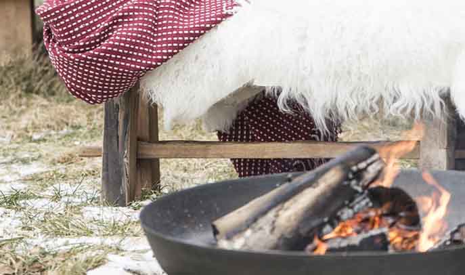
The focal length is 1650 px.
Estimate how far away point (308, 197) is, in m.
3.356
